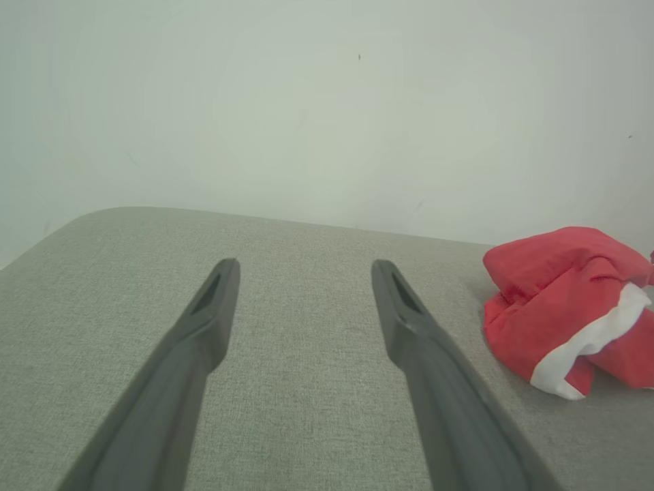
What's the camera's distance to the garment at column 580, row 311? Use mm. Somewhere near 251 mm.
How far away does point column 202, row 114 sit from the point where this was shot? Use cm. Around 58.7 cm.
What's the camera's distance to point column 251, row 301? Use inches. It's 12.1 in away.
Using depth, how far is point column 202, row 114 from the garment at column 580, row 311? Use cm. The distance is about 60.6 cm.
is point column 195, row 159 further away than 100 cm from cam no
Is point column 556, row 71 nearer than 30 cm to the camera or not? no
